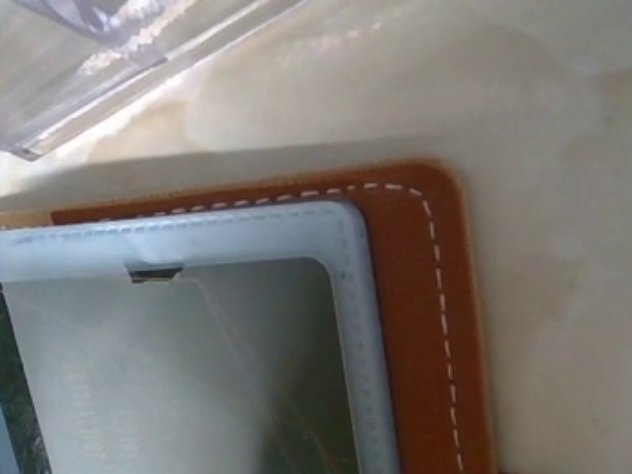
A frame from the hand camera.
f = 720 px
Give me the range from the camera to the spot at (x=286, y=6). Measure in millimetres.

about 88 millimeters

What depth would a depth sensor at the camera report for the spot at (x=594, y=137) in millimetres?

about 77 millimeters

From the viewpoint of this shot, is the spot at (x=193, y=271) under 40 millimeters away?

no

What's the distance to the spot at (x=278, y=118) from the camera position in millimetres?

about 92 millimeters

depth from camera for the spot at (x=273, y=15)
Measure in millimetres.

about 89 millimeters

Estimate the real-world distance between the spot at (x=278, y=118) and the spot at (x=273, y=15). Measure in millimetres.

about 12 millimeters

